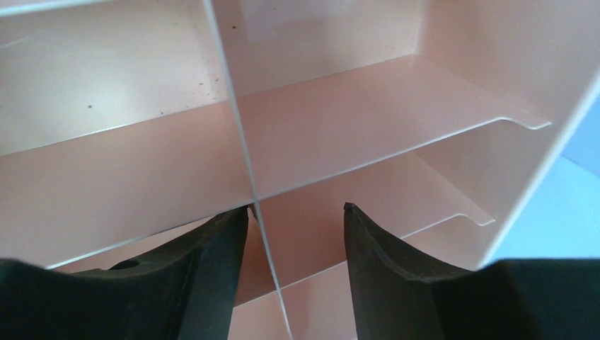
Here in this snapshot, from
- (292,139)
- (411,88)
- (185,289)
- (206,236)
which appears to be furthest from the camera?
(411,88)

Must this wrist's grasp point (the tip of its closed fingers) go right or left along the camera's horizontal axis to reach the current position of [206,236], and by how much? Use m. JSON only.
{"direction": "left", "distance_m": 0.025}

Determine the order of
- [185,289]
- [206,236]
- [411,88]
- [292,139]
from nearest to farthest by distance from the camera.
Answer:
[185,289] < [206,236] < [292,139] < [411,88]

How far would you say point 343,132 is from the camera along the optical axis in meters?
0.119

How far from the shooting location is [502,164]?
0.479 feet

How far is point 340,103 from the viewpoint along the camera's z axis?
134 millimetres

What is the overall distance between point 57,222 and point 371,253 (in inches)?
3.97

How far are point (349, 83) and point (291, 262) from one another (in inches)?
3.47

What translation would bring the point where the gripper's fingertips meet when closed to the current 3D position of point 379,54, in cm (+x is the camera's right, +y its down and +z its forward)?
(4.4, -7.7, 0.9)

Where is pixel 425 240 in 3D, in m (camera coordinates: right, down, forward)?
(0.083, 0.050, 0.211)

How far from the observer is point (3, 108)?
11.1cm

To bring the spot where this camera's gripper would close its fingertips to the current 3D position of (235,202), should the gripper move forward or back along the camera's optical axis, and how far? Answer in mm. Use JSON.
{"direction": "back", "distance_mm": 49}

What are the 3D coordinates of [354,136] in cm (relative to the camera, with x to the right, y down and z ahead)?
(1.9, -1.2, 11.7)

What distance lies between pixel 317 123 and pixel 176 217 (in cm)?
6.3

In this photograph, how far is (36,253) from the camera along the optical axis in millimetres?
92

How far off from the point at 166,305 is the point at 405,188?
141 millimetres

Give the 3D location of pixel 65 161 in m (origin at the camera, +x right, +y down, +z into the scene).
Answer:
(-0.094, -0.003, 0.118)

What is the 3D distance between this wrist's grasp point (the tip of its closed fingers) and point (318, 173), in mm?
50

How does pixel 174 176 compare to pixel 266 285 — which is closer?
pixel 174 176

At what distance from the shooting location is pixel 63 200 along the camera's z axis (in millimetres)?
106

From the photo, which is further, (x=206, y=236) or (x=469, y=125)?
(x=469, y=125)

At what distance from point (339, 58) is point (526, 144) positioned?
9.3 centimetres

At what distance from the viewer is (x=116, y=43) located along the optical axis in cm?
11.2

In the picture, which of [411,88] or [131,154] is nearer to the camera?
[131,154]

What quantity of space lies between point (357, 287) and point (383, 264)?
37 mm

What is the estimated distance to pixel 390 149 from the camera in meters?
0.110

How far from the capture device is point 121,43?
4.45 inches
